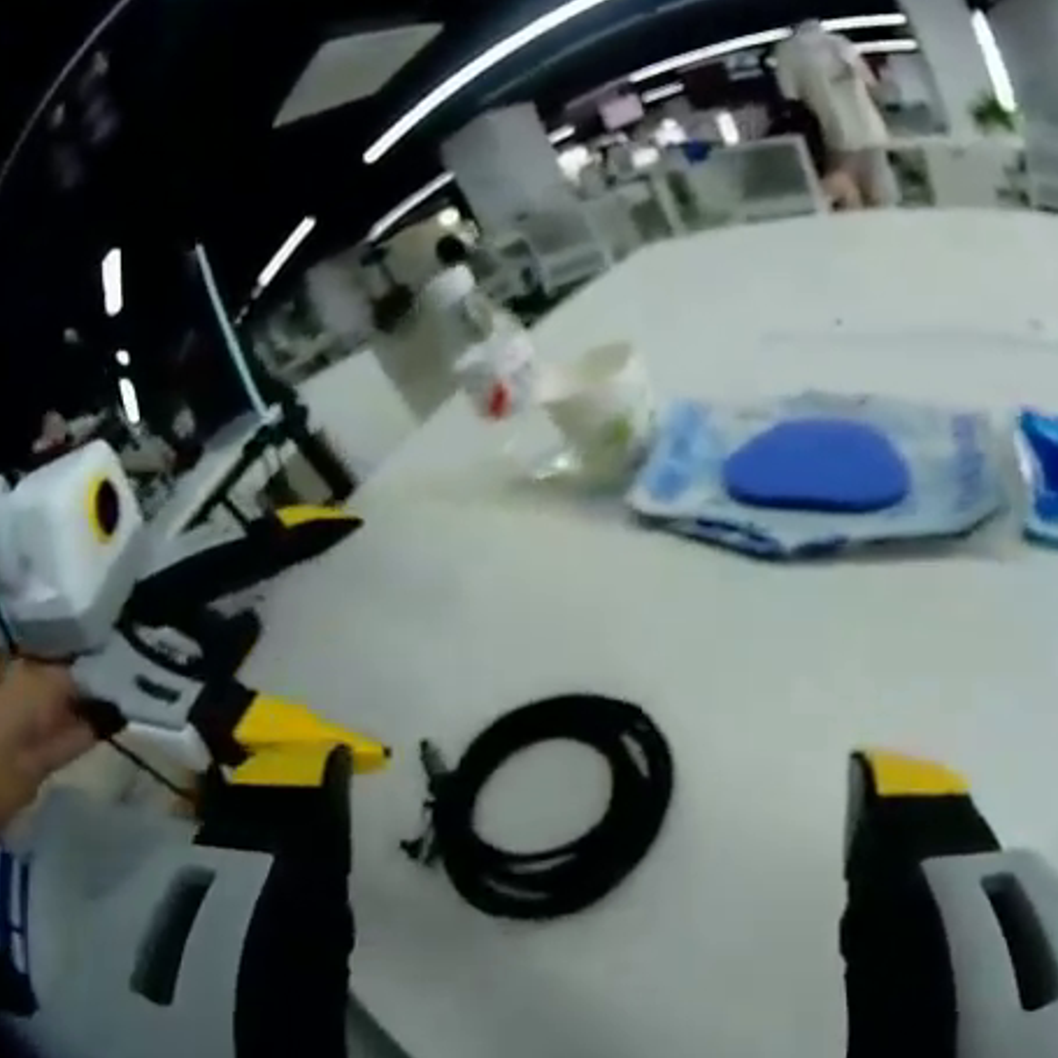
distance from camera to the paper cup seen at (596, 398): 11.3in
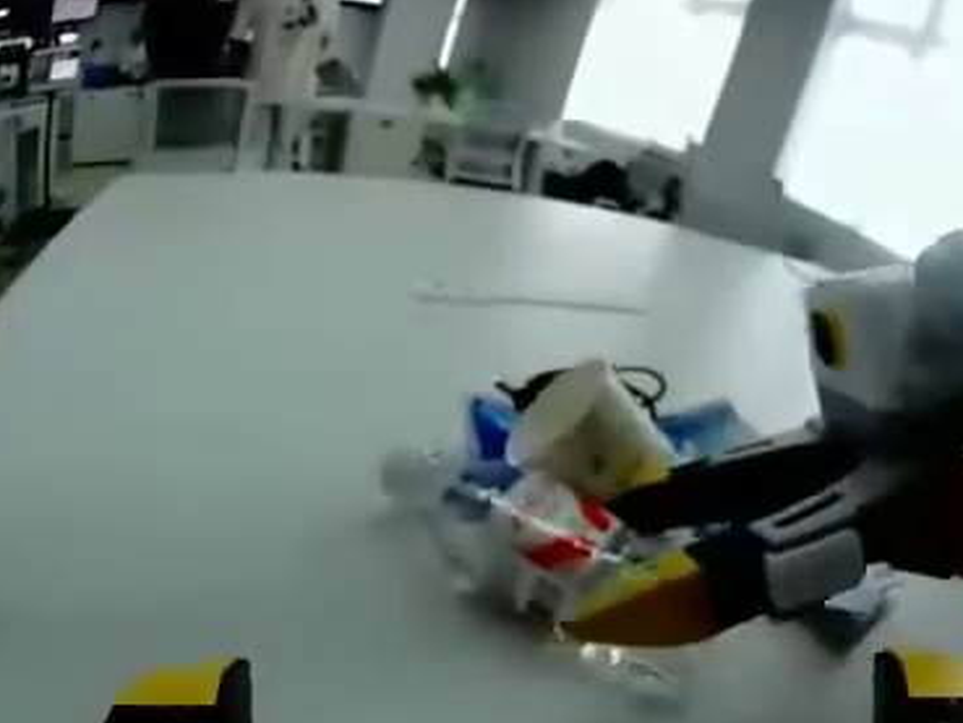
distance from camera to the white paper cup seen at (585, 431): 10.0in
